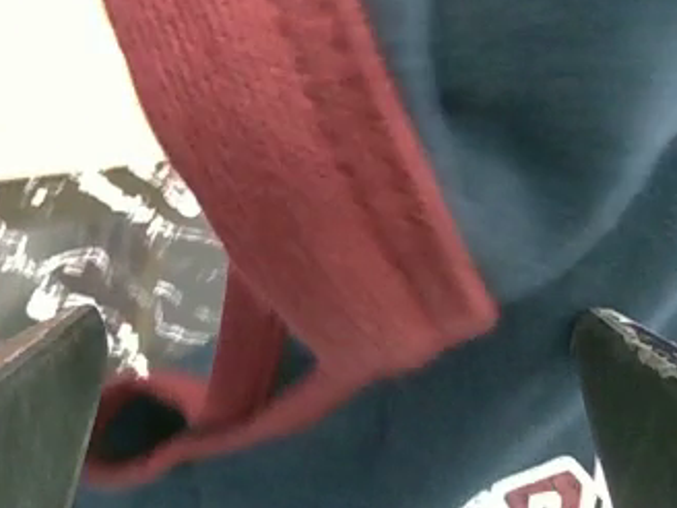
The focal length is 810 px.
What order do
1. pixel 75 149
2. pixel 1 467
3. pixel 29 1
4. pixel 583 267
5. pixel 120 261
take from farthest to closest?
pixel 29 1 > pixel 75 149 > pixel 120 261 > pixel 583 267 > pixel 1 467

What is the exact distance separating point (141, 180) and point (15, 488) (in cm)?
47.6

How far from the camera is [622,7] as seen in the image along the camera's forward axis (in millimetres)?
113

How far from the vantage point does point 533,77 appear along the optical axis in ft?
0.388

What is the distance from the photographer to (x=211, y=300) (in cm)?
51.8

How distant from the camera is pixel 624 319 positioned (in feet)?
0.466

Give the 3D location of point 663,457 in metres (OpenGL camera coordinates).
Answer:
(0.046, -0.029, -0.113)

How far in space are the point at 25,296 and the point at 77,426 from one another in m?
0.371

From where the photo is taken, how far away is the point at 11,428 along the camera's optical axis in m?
0.112

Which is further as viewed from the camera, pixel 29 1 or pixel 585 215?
pixel 29 1

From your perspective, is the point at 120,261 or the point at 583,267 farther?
the point at 120,261

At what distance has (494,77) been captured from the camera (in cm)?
11.9

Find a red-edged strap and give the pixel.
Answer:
(292, 116)

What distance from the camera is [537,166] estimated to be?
0.406ft

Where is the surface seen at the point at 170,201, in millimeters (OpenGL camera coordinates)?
(-118, 37, -566)

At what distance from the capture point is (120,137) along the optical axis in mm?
592

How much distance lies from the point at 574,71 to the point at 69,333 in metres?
0.090

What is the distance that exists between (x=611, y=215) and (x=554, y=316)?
0.023 meters
